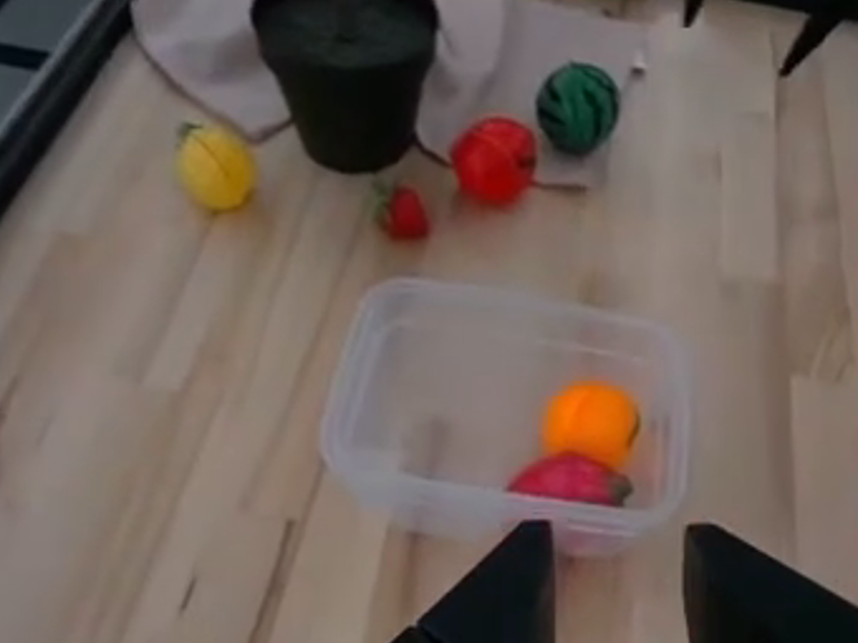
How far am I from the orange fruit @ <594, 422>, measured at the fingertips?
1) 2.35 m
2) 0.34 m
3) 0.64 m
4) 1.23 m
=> 2
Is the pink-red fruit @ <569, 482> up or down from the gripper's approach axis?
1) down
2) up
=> 1
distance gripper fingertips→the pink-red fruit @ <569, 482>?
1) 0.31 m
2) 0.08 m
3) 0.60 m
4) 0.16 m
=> 1
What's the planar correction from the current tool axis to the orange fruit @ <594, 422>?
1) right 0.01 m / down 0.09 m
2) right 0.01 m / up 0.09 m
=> 1
